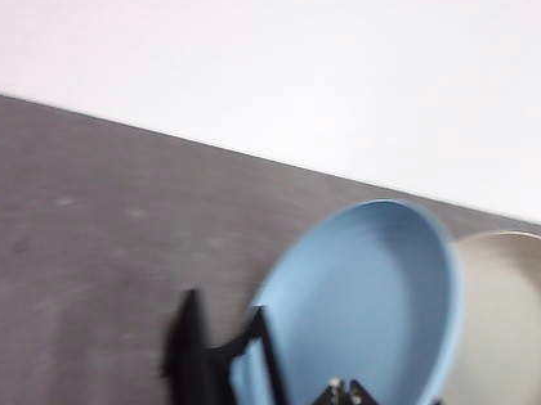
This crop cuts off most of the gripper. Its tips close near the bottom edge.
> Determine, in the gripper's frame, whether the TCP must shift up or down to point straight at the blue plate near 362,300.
Down
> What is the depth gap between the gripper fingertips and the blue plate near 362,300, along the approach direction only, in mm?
282 millimeters
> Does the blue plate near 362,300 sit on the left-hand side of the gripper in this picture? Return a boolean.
False
